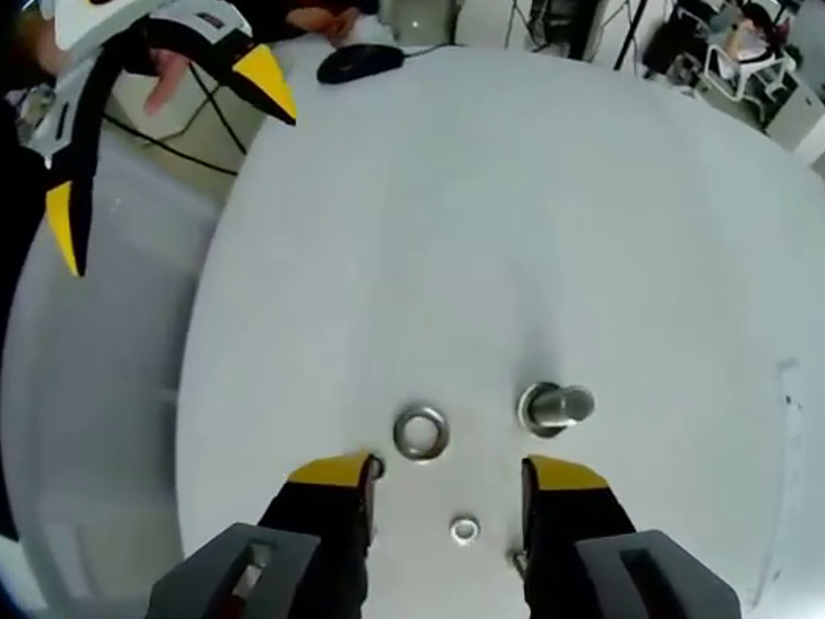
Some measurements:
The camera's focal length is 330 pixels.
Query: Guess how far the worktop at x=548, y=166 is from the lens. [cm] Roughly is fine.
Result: ~27 cm
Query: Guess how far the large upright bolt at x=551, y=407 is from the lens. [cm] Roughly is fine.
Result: ~16 cm
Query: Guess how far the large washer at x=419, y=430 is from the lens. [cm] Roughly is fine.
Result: ~20 cm
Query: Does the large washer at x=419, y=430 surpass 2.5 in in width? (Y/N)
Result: N
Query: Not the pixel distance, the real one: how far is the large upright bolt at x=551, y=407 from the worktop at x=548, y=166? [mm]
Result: ~222 mm
